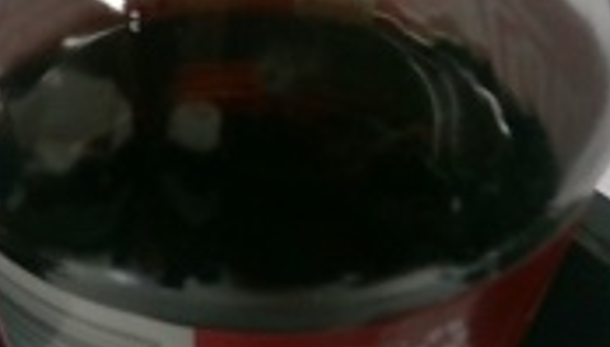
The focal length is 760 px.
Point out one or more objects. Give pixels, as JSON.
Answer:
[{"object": "bottle", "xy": [268, 152]}]

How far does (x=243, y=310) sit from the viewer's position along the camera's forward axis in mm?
55

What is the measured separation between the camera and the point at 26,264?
5.6 cm

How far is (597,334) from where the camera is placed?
0.273 ft

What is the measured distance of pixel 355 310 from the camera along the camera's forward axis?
0.057 meters
